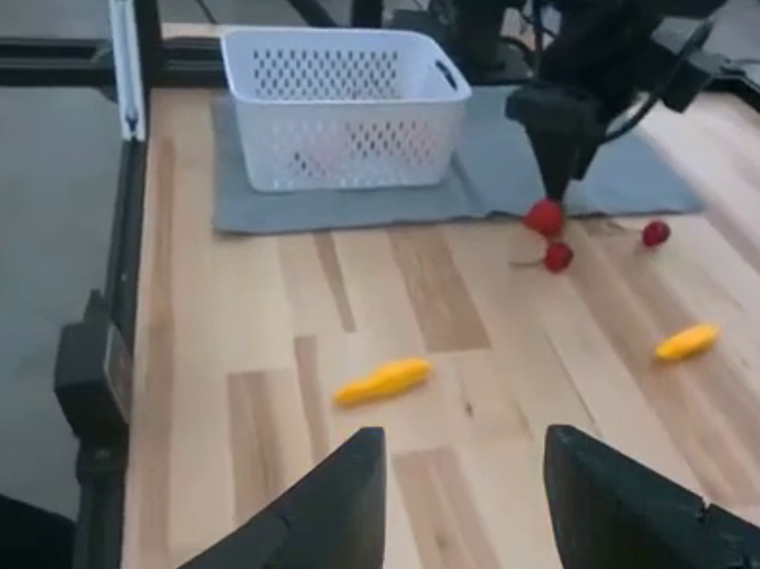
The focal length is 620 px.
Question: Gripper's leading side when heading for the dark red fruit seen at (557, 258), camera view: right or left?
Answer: right

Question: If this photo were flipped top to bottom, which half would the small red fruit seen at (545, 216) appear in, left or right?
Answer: right

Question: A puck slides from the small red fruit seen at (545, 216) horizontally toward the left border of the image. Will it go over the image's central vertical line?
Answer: yes

